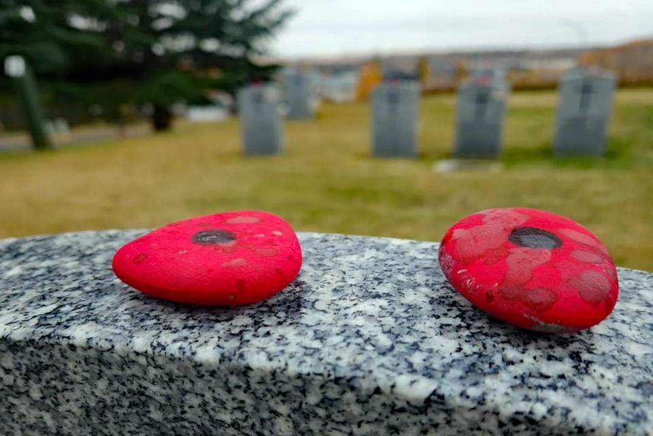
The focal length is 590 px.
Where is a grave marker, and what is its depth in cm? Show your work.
Location: (583, 112)
Opposite edges: (575, 154), (592, 69)
Size in pixels = √((592 - 575)² + (154 - 69)²) = 87 px
Physical size ≈ 64.0 cm
Depth = focal length × physical size / size in pixels = 590 × 64.0 / 87 = 434.0 cm
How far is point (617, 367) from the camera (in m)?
0.83
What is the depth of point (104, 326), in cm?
93.1
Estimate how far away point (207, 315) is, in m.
0.95
